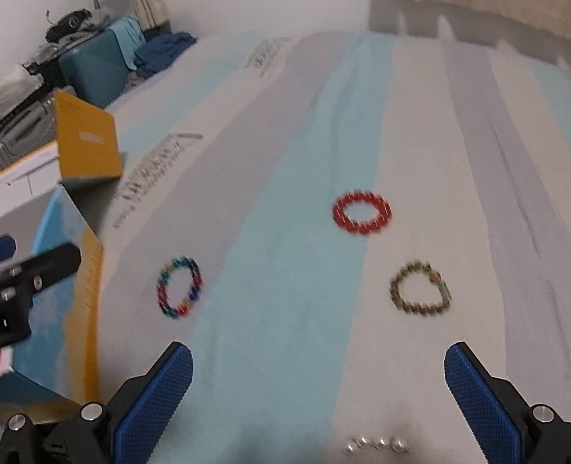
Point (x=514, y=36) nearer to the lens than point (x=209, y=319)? no
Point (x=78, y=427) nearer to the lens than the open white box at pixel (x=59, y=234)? yes
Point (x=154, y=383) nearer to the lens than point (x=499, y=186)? yes
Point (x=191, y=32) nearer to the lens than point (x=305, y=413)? no
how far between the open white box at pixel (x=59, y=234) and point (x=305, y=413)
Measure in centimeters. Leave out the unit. 30.7
